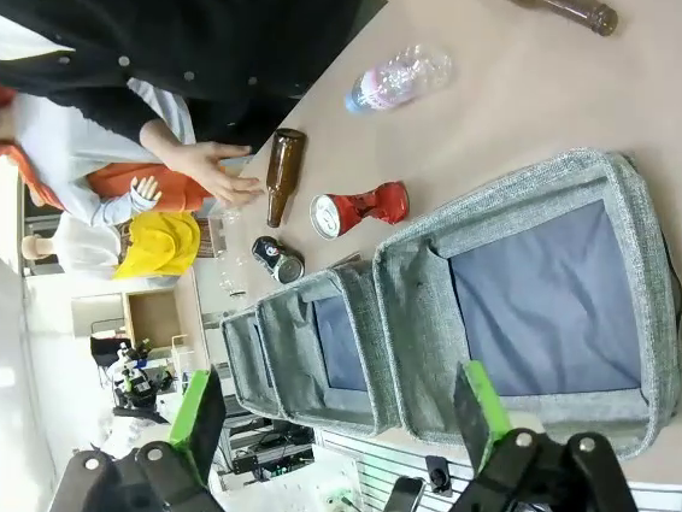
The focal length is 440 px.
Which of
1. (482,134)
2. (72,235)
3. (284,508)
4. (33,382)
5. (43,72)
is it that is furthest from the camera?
(33,382)

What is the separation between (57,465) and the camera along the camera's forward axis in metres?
3.954

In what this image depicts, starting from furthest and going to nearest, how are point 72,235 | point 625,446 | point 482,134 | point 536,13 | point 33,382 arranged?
point 33,382
point 72,235
point 482,134
point 536,13
point 625,446

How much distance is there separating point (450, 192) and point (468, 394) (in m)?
0.377

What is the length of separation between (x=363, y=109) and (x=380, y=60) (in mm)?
76

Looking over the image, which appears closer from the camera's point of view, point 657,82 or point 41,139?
point 657,82

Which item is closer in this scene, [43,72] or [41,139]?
[43,72]

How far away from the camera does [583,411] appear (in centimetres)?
33.5

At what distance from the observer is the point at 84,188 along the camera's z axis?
1150 mm

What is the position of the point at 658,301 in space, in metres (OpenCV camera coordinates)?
(0.213, 0.029, 0.238)

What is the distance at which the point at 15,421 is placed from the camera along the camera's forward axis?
3.135 meters

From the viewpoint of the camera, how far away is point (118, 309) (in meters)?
4.850

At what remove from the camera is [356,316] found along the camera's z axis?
0.512 metres

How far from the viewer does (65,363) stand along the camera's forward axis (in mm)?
4334

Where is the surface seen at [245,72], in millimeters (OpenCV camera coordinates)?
(-153, -297, 655)

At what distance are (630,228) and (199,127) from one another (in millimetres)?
1202

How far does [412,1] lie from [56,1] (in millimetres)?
470

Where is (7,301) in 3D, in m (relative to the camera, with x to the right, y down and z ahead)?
(-3.516, 0.471, 3.662)

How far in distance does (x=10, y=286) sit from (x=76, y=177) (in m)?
3.908

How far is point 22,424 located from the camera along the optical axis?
3296 millimetres

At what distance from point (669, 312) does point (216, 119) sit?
1.232m

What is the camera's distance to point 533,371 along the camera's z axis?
15.42 inches

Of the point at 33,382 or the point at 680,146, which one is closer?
the point at 680,146
